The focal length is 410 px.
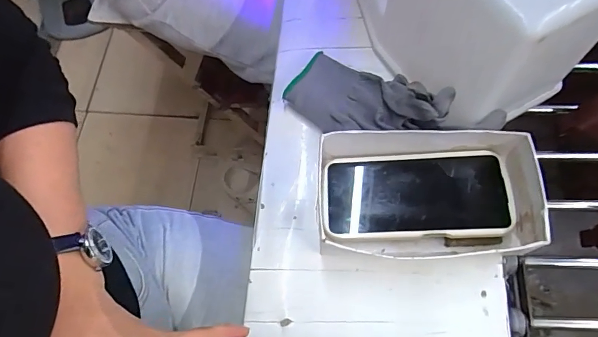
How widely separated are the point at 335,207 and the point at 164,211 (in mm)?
231

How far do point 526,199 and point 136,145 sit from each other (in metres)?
1.255

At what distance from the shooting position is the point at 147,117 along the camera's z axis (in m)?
1.386

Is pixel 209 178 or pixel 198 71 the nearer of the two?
pixel 198 71

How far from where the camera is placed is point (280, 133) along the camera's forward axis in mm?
439

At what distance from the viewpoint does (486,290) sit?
371mm

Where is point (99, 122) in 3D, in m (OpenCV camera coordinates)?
(-0.667, -0.155, 1.389)

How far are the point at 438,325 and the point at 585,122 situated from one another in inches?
11.04

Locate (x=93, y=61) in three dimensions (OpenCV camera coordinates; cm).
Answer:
(-70.3, -36.6, 142.1)

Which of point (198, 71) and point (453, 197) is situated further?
point (198, 71)

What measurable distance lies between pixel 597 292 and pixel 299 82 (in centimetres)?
47.9

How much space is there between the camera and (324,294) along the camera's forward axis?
0.376 metres

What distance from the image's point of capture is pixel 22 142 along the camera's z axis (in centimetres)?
28.1

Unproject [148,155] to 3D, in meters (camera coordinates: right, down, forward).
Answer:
(-0.499, -0.044, 1.372)

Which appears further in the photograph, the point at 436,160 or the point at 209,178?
the point at 209,178

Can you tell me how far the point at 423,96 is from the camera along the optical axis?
0.385 metres

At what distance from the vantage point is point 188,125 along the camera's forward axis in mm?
1367

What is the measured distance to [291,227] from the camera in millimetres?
399

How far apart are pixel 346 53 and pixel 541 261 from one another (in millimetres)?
301

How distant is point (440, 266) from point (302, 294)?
5.05 inches

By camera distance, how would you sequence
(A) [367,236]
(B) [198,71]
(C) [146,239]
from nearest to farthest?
(A) [367,236]
(C) [146,239]
(B) [198,71]

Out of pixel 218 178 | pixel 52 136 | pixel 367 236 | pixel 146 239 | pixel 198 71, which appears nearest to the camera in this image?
pixel 52 136

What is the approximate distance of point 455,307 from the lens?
1.205 ft
